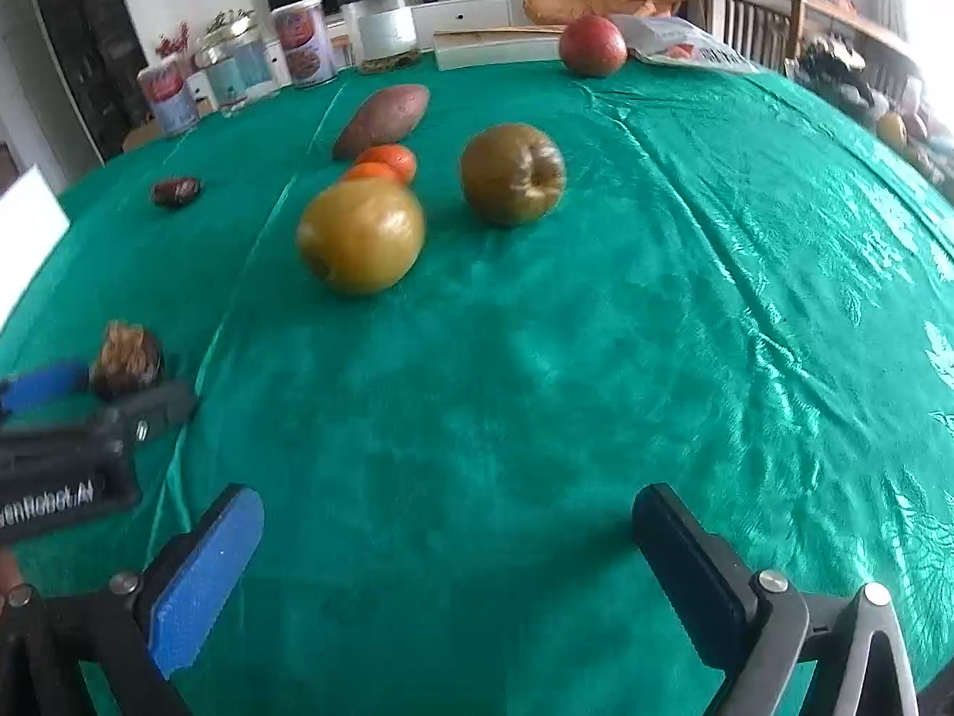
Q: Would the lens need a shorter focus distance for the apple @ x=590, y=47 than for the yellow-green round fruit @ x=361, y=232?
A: no
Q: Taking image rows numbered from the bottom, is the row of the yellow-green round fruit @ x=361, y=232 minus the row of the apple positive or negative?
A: negative
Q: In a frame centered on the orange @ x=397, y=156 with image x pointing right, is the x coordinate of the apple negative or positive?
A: positive
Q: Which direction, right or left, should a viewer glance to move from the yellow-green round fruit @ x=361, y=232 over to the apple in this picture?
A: right
